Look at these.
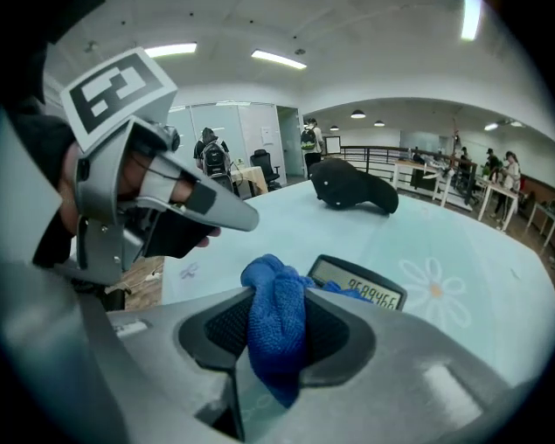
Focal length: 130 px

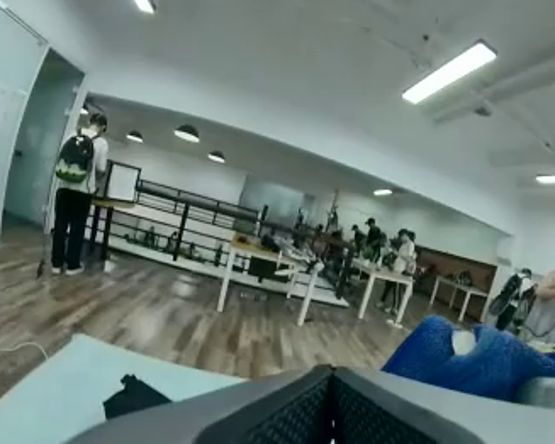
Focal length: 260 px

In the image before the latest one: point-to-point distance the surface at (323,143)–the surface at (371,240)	339 centimetres
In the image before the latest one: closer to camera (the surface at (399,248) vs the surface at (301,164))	the surface at (399,248)
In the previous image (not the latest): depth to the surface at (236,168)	289 centimetres
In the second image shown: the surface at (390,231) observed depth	564 centimetres
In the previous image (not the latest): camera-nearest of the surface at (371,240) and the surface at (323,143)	the surface at (371,240)
